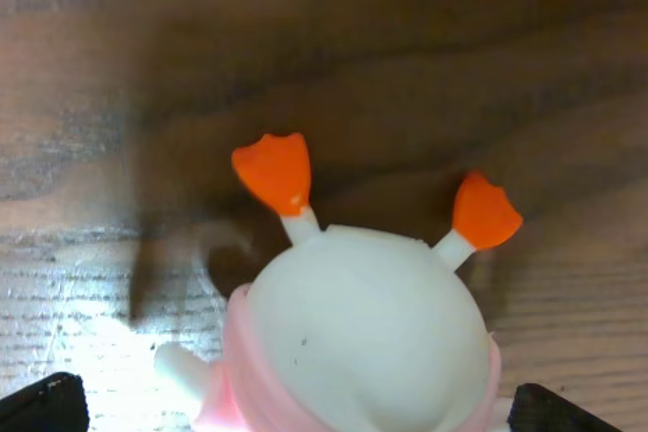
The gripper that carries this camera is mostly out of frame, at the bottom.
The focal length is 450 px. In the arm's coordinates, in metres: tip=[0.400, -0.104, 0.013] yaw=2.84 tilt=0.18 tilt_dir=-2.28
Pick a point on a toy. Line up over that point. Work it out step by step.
Toy: pixel (346, 389)
Going straight down, the gripper lands at: (293, 414)
Offset right in the image: about 0.008 m
Offset up in the image: about 0.017 m
Image right, in the arm's axes = (cos(yaw), sin(yaw)) = (cos(2.84), sin(2.84)) = (-0.955, 0.297)
Image up, in the arm's axes = (-sin(yaw), cos(yaw)) = (-0.297, -0.955)
Move = offset right * image right + offset up * image up = 0.008 * (-0.955, 0.297) + 0.017 * (-0.297, -0.955) = (-0.013, -0.014) m
Target = tip + move = (0.400, -0.104) + (-0.013, -0.014) = (0.387, -0.118) m
Length of the move = sqrt((-0.013)^2 + (-0.014)^2) = 0.019 m
Already lined up (within 0.02 m)? 0.019 < 0.02, so yes
